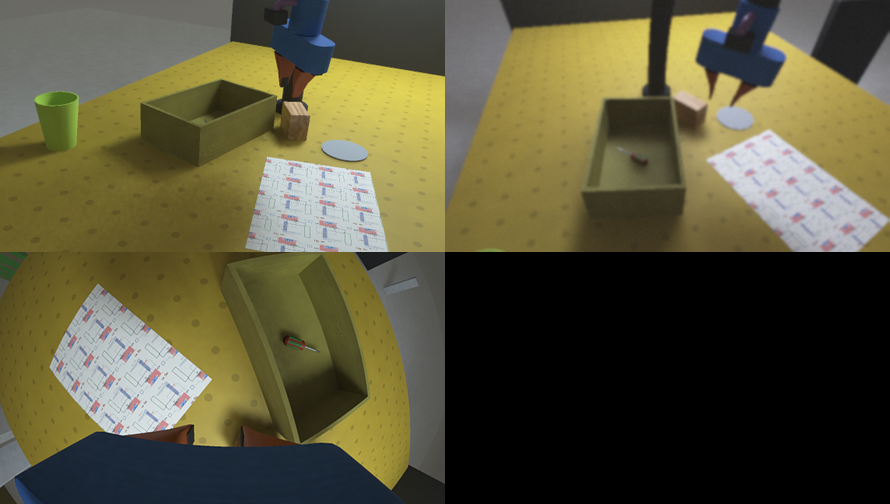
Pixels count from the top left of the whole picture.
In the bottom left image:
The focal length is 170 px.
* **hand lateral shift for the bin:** 0.16 meters to the right
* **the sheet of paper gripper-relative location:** 0.17 meters to the left, 0.05 meters up, 0.12 meters forward
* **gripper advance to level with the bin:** 0.17 meters
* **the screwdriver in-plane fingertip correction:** 0.12 meters to the right, 0.09 meters up
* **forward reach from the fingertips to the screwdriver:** 0.14 meters
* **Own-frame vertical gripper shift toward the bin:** up
